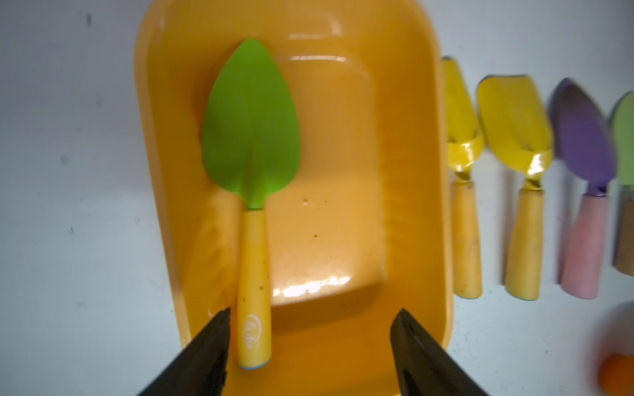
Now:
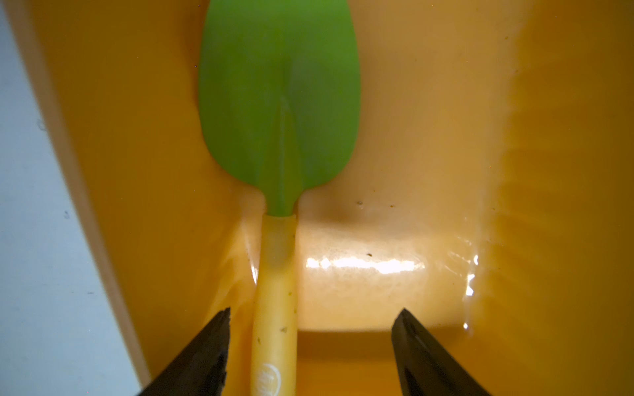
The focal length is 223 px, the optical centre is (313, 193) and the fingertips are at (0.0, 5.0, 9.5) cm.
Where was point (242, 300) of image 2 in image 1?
[226, 282]
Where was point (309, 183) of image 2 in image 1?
[272, 189]
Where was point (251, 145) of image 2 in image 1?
[233, 162]
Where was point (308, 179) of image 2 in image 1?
[271, 186]
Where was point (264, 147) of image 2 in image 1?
[242, 163]
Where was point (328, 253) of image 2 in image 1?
[287, 237]
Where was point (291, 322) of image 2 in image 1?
[265, 283]
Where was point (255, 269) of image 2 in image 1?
[235, 254]
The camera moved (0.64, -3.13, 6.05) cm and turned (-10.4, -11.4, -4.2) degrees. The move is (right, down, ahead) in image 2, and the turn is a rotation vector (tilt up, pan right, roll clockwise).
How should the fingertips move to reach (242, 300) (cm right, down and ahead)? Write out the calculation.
Same point in image 1: (226, 282)
Lens distortion: small
Corrected for the turn = (226, 282) rotated by (10.4, 11.4, 4.2) degrees = (273, 230)
Shift in y = 230 - 300 = -70 px
Pixels from centre = 230 - 193 = 37 px
Depth = (focal length * move down - pixels from centre * move ahead) / shift = (223 * (-3.13) - 37 * 6.05) / (-70) = (-697.99 - 223.85) / (-70) = -921.84 / (-70) = 13.2 cm
Right of the camera ~ -4.2 cm
Down from the camera ~ 5.9 cm
From the fingertips = (right, down, depth) - fingertips = (-4.2, 5.9, 13.2) - (0.0, 5.0, 9.5) = (-4.2, 0.9, 3.7) cm
Between the fingers? no
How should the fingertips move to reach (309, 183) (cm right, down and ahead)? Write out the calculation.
Same point in image 1: (272, 189)
Lens distortion: small
Corrected for the turn = (272, 189) rotated by (10.4, 11.4, 4.2) degrees = (318, 147)
Shift in y = 147 - 183 = -36 px
Pixels from centre = 147 - 193 = -46 px
Depth = (focal length * move down - pixels from centre * move ahead) / shift = (223 * (-3.13) - (-46) * 6.05) / (-36) = (-697.99 - (-278.3)) / (-36) = -419.69 / (-36) = 11.7 cm
Right of the camera = (x - centre x) * depth / focal length = (309 - 313) * 11.7 / 223 = -0.2 cm
Down from the camera = (y - centre y) * depth / focal length = (183 - 193) * 11.7 / 223 = -0.5 cm
From the fingertips = (right, down, depth) - fingertips = (-0.2, -0.5, 11.7) - (0.0, 5.0, 9.5) = (-0.2, -5.5, 2.2) cm
Between the fingers? no
